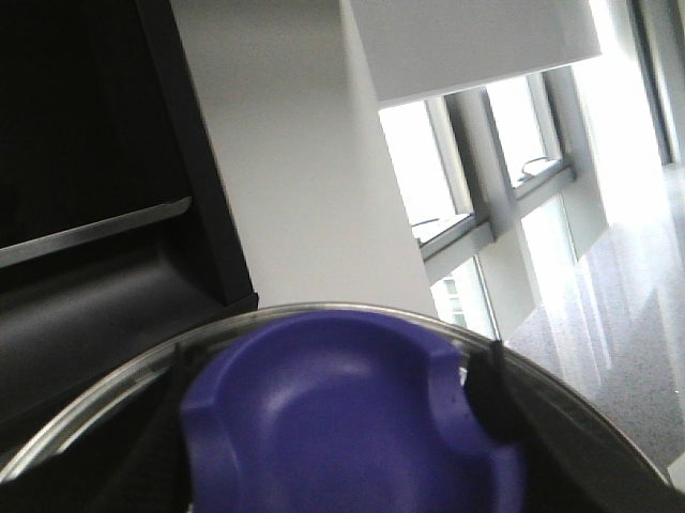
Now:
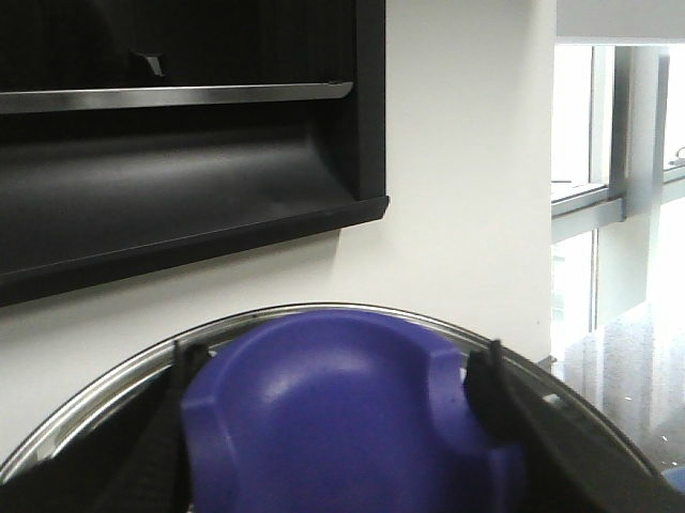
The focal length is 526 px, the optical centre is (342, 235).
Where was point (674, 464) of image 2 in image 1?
hidden
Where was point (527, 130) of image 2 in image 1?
[377, 192]
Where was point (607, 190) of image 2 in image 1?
[474, 218]
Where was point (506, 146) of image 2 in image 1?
[363, 211]
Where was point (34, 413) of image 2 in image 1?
out of view
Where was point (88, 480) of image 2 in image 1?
on the gripper
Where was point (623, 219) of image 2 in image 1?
[495, 240]
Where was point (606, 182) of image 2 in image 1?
[471, 210]
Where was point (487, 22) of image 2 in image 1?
[313, 109]
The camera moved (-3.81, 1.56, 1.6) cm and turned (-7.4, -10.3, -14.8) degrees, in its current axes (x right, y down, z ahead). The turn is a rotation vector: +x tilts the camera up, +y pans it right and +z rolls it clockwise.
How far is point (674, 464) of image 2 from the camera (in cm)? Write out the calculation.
In image 1: hidden, so can't triangulate
Depth by eye ~ 58.7 cm
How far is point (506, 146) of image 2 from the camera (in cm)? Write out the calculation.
In image 1: (363, 211)
Lens distortion: small
Corrected for the turn = (363, 211) rotated by (7.4, 10.3, 14.8) degrees = (474, 160)
Shift in x = 474 - 506 = -32 px
Pixels from centre = 474 - 342 = 132 px
Depth = (focal length * move right - pixels from centre * move ahead) / shift = (526 * (-3.81) - 132 * 1.6) / (-32) = (-2004.06 - 211.2) / (-32) = -2215.26 / (-32) = 69.2 cm
